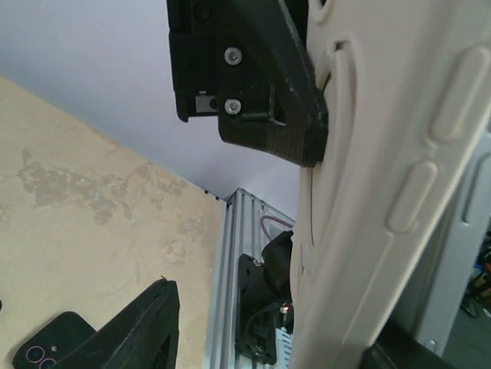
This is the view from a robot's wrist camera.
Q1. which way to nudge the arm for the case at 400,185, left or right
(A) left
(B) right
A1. B

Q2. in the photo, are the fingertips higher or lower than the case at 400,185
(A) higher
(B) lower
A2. B

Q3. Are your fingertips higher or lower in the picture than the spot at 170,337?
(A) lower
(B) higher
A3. B

